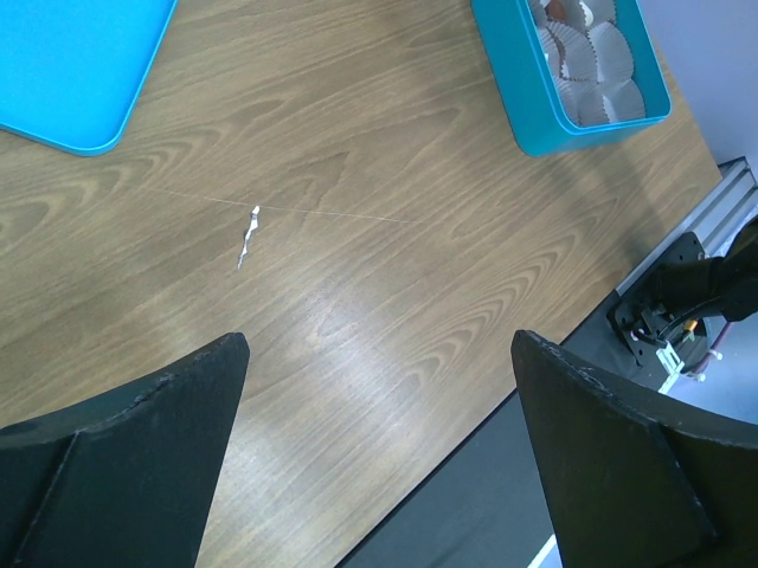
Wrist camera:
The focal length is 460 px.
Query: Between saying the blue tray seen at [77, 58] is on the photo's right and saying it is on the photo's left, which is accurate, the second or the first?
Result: the second
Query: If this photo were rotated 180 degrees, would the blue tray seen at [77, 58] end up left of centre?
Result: no
